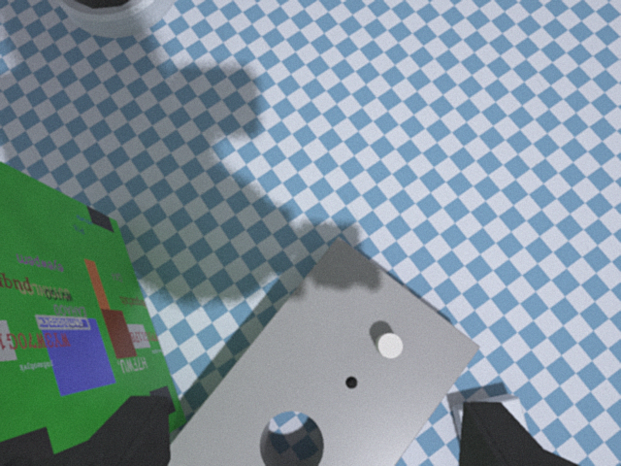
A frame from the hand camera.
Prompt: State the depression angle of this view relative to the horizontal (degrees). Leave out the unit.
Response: 78

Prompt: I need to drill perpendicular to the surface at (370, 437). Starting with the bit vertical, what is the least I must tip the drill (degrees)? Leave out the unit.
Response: 0

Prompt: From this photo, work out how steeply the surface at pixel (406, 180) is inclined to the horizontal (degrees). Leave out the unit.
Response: 0

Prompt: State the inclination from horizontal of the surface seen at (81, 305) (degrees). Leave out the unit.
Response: 90

